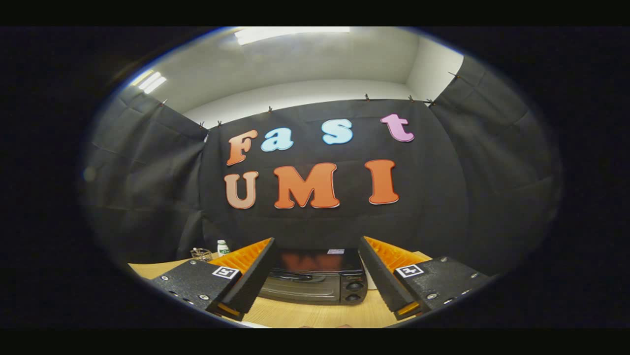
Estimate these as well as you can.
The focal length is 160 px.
viewer distance to the spot at (219, 143)	113 cm
the spot at (346, 189) camera distance	87 cm
farther of the spot at (250, 183) and the spot at (279, 82)	the spot at (279, 82)
the spot at (412, 271) to the spot at (250, 183) straight line	105 cm
the spot at (330, 109) distance to camera	102 cm
depth of the spot at (412, 271)	7 cm
the spot at (195, 138) depth from viewpoint	106 cm
point-to-point distance the spot at (279, 82)–the spot at (195, 138)	183 cm
